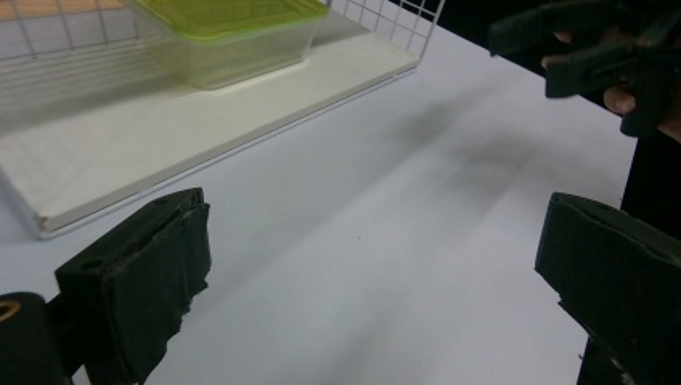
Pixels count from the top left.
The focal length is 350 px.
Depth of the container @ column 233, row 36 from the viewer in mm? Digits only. 250
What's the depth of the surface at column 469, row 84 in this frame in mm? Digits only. 432
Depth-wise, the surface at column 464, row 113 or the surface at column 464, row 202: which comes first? surface at column 464, row 202
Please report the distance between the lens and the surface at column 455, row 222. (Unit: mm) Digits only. 256
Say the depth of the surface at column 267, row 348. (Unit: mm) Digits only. 168
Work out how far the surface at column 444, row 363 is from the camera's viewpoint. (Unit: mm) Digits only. 181
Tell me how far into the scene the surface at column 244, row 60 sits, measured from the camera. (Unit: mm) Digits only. 286
